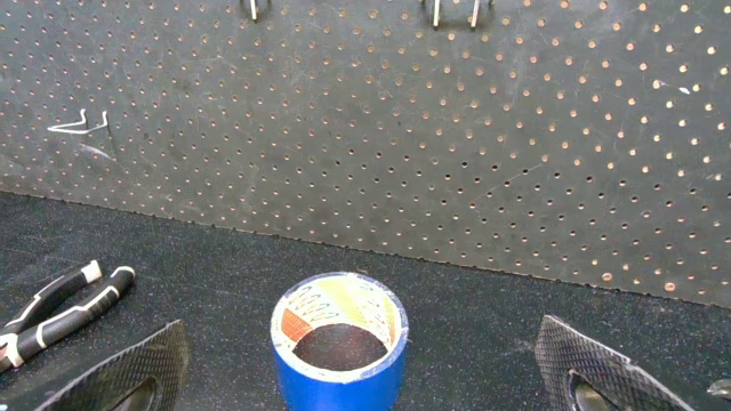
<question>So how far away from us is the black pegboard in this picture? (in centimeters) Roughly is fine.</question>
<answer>30</answer>
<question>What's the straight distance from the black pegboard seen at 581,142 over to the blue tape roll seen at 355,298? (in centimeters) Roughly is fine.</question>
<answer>22</answer>
